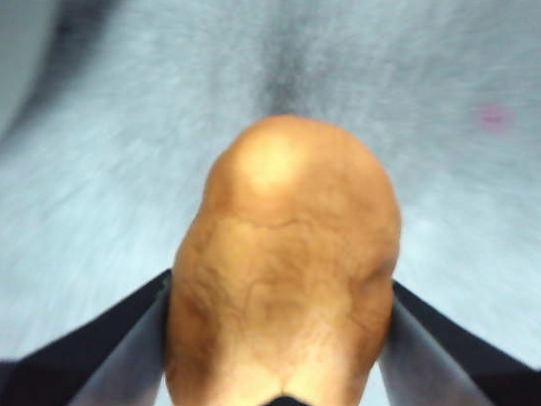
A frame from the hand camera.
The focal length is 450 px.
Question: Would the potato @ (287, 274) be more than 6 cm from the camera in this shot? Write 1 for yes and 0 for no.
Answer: 1

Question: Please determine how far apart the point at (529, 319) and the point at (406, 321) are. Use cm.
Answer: 11.4 cm

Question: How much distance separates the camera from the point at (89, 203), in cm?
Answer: 18.6 cm

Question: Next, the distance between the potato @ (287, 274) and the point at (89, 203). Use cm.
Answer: 12.6 cm

